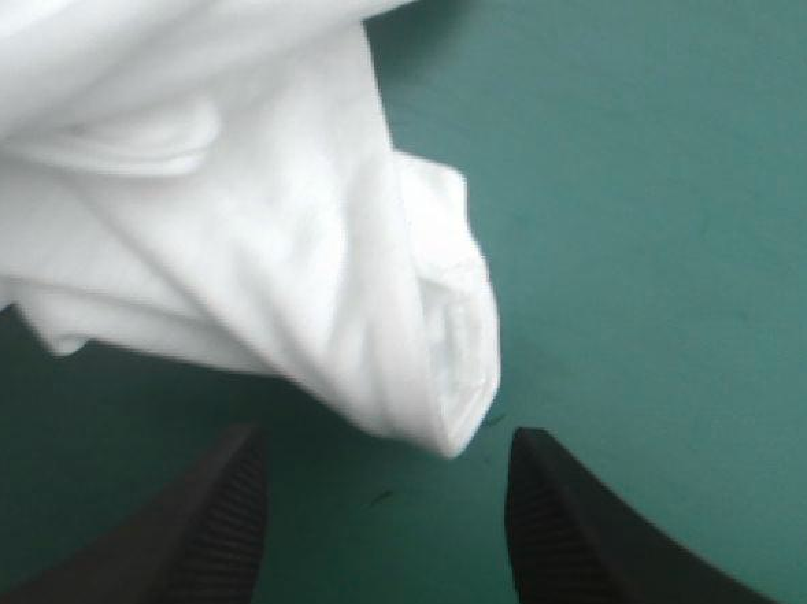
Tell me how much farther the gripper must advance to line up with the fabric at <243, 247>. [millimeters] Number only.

36

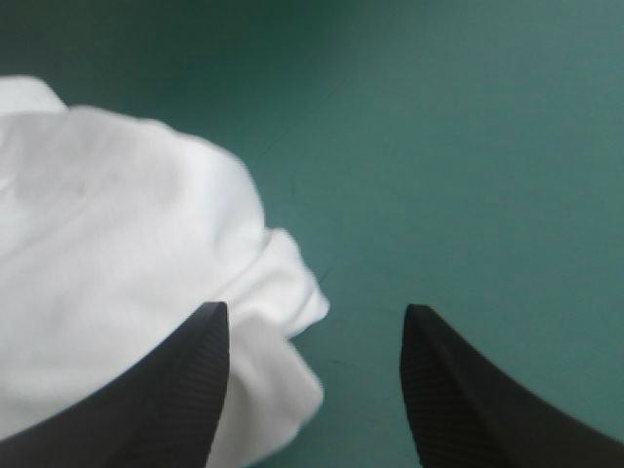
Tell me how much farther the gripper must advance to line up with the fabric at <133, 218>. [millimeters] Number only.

129

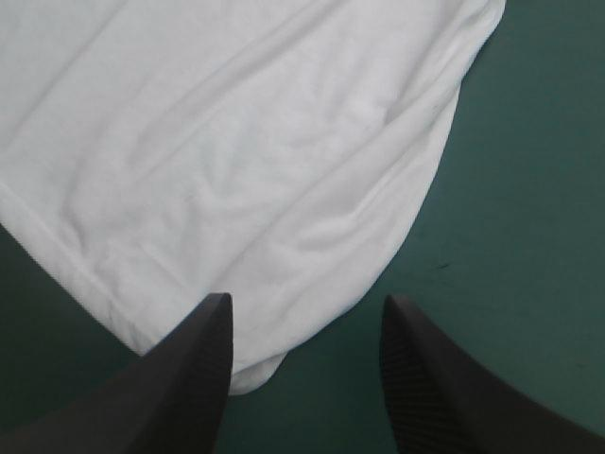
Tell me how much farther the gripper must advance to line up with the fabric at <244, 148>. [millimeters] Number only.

195

